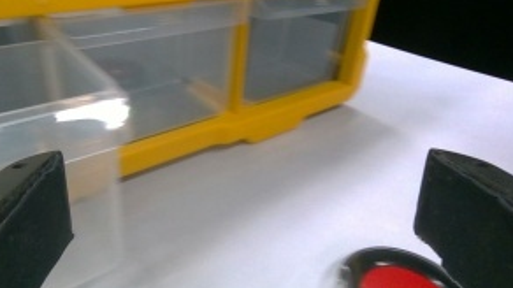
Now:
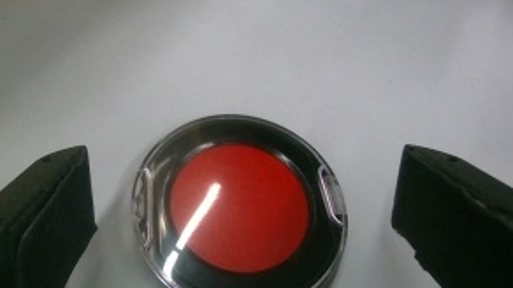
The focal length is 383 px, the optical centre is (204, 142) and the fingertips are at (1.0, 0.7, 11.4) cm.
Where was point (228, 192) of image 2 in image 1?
out of view
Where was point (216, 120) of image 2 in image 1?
[389, 249]
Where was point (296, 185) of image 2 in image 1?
out of view
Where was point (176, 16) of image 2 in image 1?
[353, 185]
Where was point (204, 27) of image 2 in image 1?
[373, 195]
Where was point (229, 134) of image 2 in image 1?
[397, 260]
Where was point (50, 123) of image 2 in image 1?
[275, 234]
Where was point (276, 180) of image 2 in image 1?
out of view
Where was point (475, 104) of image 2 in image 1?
out of view
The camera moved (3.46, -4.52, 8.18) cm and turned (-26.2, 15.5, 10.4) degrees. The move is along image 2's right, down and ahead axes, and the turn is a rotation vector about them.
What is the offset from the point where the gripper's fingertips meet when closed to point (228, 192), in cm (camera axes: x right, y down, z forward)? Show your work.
In image 1: out of view, so can't triangulate
Depth ~ 11.5 cm
Right of the camera = (x - centre x) * depth / focal length = (228 - 204) * 11.5 / 383 = 0.7 cm
Down from the camera = (y - centre y) * depth / focal length = (192 - 142) * 11.5 / 383 = 1.5 cm
Offset = (right, down, depth) - fingertips = (0.7, 1.5, 11.5) - (1.0, 0.7, 11.4) = (-0.3, 0.8, 0.1) cm
Between the fingers? yes
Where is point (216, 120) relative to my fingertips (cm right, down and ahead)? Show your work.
In image 1: (389, 249)
Lens distortion: small
Without the rotation = (389, 249) rotated by (26.2, -15.5, -10.4) degrees = (271, 46)
Disparity in y = 46 - 120 = -74 px
Pixels from centre = 46 - 142 = -96 px
Depth = (focal length * move down - pixels from centre * move ahead) / disparity = (383 * (-4.52) - (-96) * 8.18) / (-74) = (-1731.16 - (-785.28)) / (-74) = -945.88 / (-74) = 12.8 cm
Right of the camera = (x - centre x) * depth / focal length = (216 - 204) * 12.8 / 383 = 0.4 cm
Down from the camera = (y - centre y) * depth / focal length = (120 - 142) * 12.8 / 383 = -0.7 cm
Offset = (right, down, depth) - fingertips = (0.4, -0.7, 12.8) - (1.0, 0.7, 11.4) = (-0.6, -1.4, 1.4) cm
Between the fingers? no
